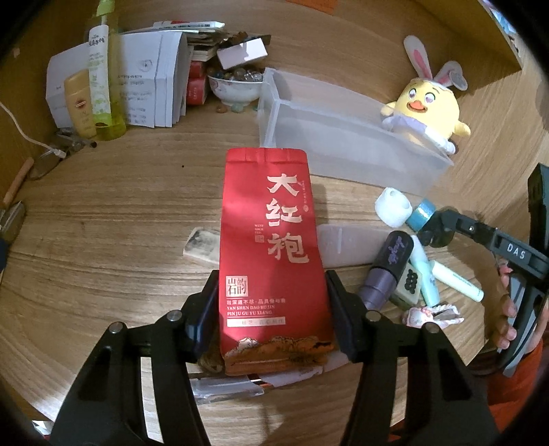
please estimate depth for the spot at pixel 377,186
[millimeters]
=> 243 mm
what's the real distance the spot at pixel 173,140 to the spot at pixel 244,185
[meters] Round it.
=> 0.16 m
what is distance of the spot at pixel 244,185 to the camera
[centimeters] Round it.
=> 12 cm
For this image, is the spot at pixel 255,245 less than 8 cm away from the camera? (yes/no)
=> no
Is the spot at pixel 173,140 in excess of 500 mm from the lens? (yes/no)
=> no
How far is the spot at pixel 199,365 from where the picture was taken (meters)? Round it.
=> 0.09 m
